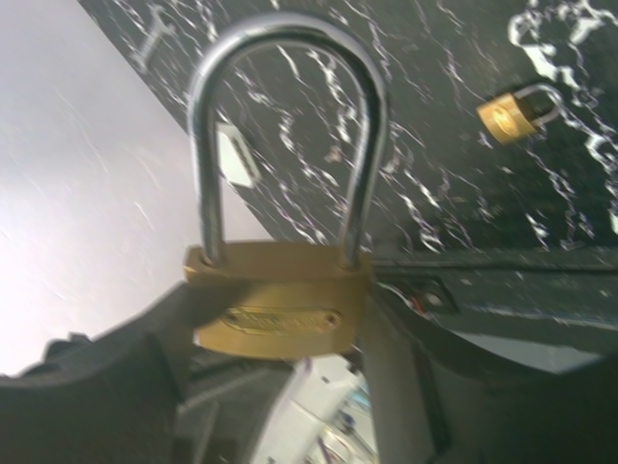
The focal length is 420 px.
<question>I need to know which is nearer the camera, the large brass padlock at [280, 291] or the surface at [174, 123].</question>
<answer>The large brass padlock at [280, 291]</answer>
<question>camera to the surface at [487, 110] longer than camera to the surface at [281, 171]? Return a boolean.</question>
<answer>False</answer>
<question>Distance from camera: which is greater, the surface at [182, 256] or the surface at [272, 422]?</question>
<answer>The surface at [182, 256]</answer>
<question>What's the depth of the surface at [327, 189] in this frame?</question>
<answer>58.3 cm</answer>
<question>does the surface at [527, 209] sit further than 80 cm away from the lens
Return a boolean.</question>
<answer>False</answer>
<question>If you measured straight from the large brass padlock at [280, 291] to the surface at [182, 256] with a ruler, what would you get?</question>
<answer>70.6 cm</answer>
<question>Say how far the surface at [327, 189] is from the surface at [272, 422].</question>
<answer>31.7 cm</answer>
